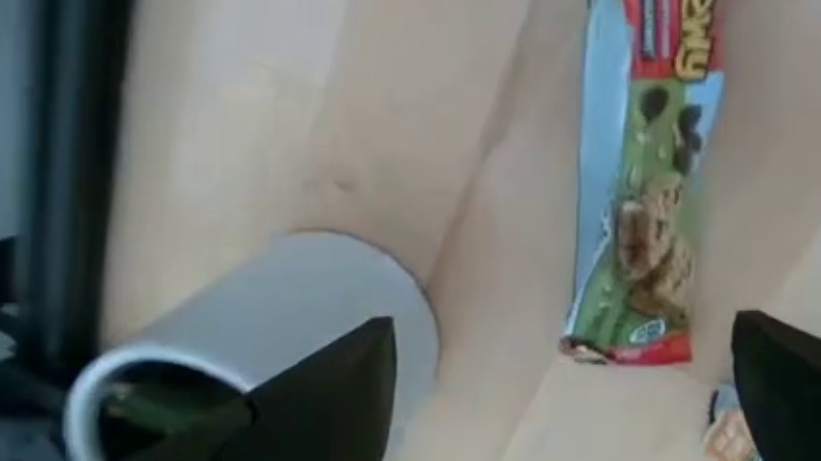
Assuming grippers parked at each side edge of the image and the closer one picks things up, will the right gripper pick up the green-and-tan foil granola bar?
yes
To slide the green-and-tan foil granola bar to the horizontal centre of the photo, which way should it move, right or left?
left
